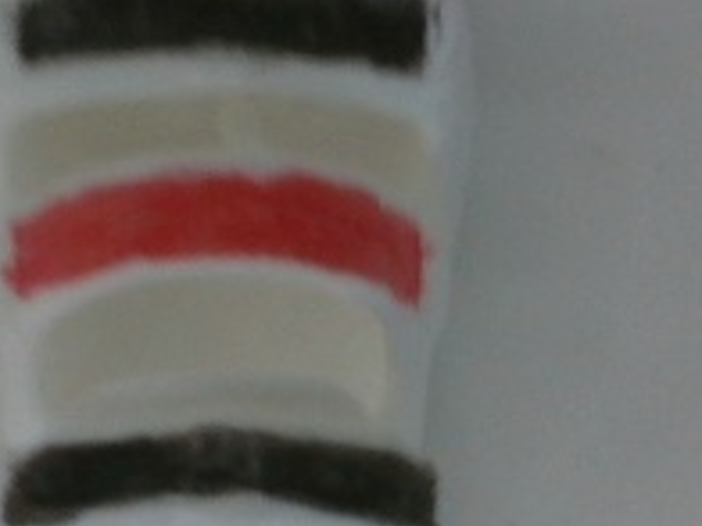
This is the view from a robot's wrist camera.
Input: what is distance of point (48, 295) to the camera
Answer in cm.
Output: 15.8
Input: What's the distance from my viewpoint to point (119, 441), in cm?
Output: 15.5
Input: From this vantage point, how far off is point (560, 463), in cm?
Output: 19.9
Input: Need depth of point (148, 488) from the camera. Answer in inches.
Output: 6.1
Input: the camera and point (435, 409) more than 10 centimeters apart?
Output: Yes
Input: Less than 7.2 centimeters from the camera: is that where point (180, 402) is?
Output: No
